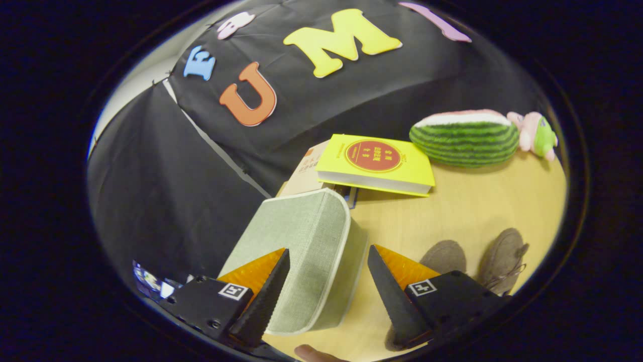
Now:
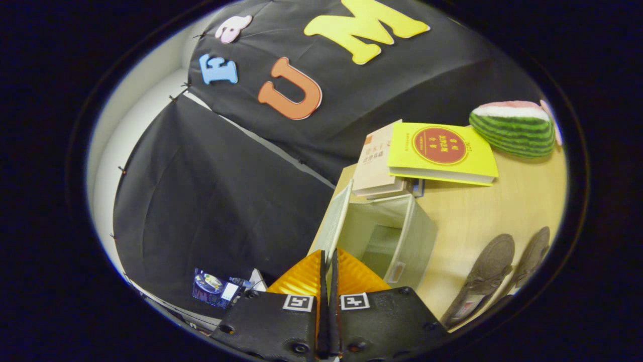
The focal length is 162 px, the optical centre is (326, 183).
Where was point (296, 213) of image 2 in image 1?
[231, 222]
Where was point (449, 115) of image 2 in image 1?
[395, 133]
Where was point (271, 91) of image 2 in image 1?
[232, 94]
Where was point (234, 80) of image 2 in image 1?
[207, 77]
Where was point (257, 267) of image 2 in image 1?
[192, 273]
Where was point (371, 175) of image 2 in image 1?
[303, 183]
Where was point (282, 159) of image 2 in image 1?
[226, 165]
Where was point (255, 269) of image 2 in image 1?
[190, 275]
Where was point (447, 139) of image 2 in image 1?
[382, 150]
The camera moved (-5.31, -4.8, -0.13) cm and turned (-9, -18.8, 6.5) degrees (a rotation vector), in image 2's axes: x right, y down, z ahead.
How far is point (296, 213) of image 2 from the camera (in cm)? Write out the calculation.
Same point in image 1: (231, 222)
Lens distortion: too large to triangulate
Depth by eye ≈ 106.4 cm
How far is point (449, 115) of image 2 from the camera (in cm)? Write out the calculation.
Same point in image 1: (395, 133)
Lens distortion: too large to triangulate
Depth by eye ≈ 39.7 cm
